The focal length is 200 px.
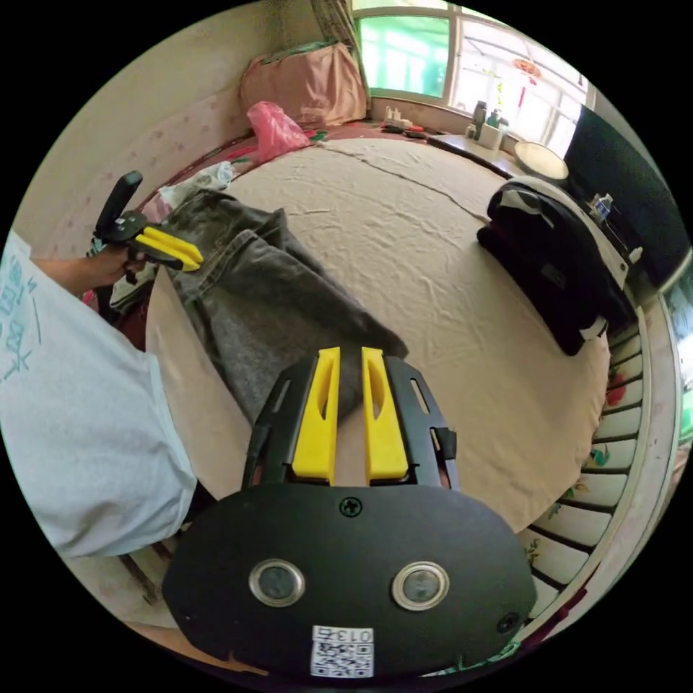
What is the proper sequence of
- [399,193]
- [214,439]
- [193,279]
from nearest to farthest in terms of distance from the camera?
[214,439] < [193,279] < [399,193]

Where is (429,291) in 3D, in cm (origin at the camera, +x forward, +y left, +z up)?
(29.3, -12.6, 9.7)

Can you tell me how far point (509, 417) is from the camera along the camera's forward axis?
221mm

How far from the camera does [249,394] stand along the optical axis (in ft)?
0.757

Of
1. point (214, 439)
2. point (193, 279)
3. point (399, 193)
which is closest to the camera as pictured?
point (214, 439)

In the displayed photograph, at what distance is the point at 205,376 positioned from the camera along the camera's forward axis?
0.260 m

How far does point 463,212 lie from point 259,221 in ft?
1.457

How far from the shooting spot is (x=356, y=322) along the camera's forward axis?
24.3 cm

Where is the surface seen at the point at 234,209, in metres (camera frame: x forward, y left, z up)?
(0.322, 0.238, 0.300)

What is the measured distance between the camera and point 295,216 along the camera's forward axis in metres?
0.361

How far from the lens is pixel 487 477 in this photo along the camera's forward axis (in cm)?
20.4

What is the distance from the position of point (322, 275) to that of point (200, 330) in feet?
0.687

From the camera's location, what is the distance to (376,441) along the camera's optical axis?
68mm

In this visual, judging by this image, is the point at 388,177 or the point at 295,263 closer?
the point at 295,263

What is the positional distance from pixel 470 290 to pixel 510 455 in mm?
260

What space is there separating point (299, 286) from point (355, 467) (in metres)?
0.237

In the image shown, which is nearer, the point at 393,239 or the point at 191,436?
the point at 191,436

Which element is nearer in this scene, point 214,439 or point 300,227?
point 214,439

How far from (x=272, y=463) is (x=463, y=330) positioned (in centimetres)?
29.7

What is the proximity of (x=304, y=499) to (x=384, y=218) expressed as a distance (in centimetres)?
44.1

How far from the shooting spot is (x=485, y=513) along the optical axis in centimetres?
3.9

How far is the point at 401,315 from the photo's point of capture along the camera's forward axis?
0.281m

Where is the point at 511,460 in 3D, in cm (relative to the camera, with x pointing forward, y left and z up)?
(20.0, -22.4, -14.7)
